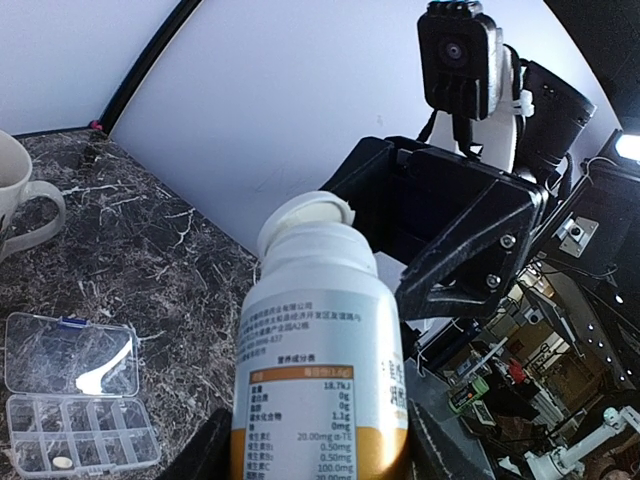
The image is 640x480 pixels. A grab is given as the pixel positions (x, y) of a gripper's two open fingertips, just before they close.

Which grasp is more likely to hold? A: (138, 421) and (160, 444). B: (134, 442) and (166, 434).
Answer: B

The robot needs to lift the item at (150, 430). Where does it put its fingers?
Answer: [[138, 439], [164, 437]]

